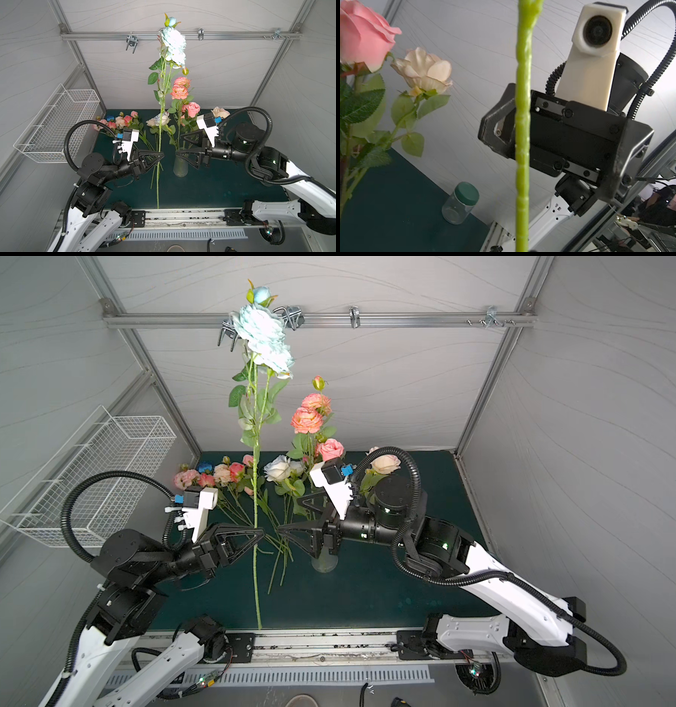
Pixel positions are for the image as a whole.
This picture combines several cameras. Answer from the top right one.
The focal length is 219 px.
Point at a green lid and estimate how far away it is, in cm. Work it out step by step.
Location: (467, 192)
Edge pixels: (457, 184), (476, 203)
Size in pixels = √((476 - 457)² + (203 - 184)²) = 27 px
True size ≈ 8.0 cm
Depth = focal length · true size / size in pixels = 219 · 8.0 / 27 = 64.9 cm
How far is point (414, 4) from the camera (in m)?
0.761
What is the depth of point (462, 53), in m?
0.763
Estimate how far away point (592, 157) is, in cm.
18.8
